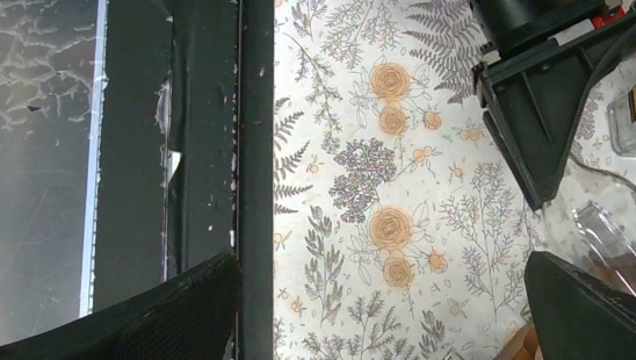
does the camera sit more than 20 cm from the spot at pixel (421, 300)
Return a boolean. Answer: True
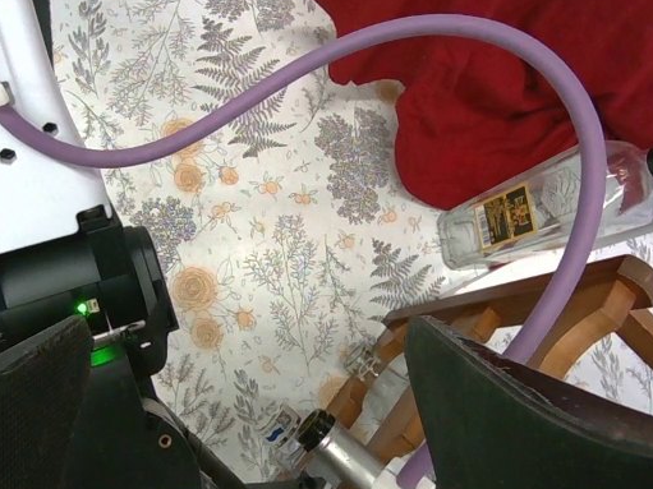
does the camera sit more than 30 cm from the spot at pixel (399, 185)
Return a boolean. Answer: True
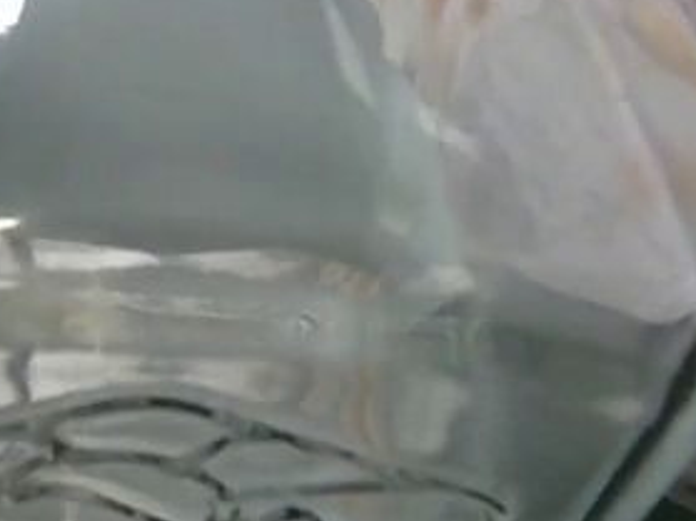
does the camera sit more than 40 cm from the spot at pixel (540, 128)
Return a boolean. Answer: False
